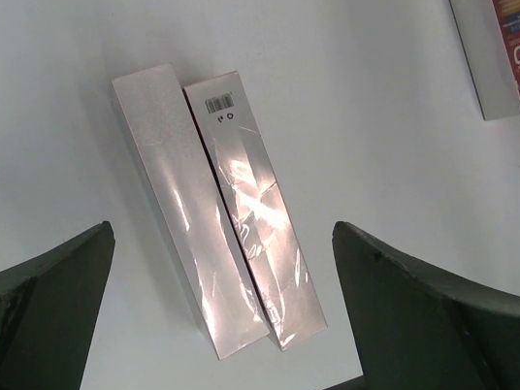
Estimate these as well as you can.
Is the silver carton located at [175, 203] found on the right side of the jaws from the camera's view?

No

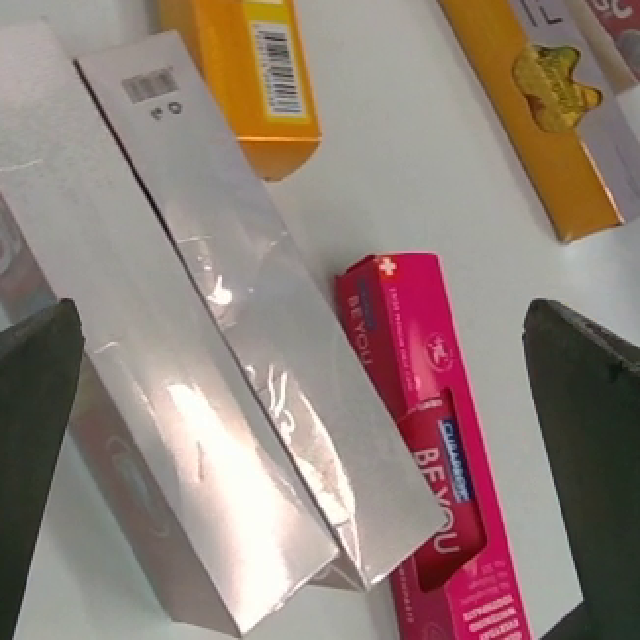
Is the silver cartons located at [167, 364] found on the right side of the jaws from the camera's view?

No

